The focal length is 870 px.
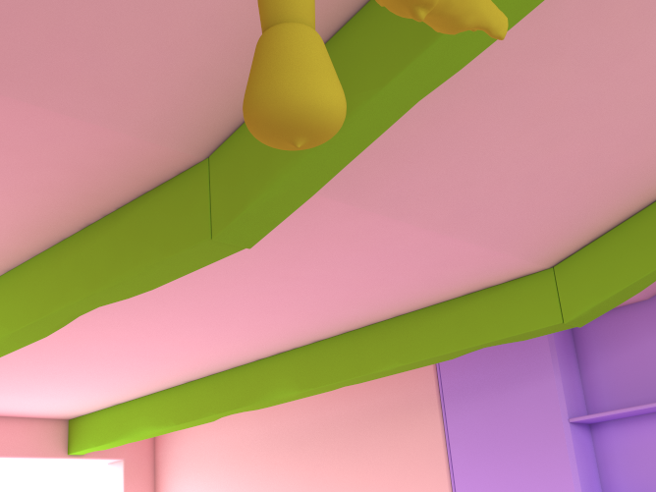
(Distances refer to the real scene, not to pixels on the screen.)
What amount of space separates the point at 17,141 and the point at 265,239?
1.15 meters

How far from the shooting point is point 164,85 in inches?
93.1

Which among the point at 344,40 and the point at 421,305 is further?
the point at 421,305

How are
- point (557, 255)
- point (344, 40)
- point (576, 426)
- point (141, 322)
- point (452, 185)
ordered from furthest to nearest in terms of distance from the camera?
point (576, 426)
point (141, 322)
point (557, 255)
point (452, 185)
point (344, 40)

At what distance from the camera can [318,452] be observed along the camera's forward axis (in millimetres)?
6012

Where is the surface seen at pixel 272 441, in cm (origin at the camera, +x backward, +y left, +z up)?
(-636, 40, -141)

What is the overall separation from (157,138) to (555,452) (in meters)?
3.14

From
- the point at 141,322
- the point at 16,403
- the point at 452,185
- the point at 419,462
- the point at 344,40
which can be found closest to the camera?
the point at 344,40

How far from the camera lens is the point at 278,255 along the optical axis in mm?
3598

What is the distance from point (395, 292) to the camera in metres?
4.25

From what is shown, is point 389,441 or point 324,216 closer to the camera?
point 324,216

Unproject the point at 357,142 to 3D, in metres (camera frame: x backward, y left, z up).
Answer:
(-2.36, -0.08, 0.28)

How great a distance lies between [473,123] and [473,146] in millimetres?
140

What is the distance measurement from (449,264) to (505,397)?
145 cm

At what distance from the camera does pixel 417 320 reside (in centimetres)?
458

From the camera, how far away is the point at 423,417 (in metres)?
5.43

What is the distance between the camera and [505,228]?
3620mm

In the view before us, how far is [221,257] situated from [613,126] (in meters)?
1.51

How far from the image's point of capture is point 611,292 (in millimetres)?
3840

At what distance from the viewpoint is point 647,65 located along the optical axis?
2.89 m

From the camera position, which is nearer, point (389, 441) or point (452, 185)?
point (452, 185)

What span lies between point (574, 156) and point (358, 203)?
85cm

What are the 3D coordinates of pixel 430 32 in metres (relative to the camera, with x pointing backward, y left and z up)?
(-2.11, -0.25, 0.52)
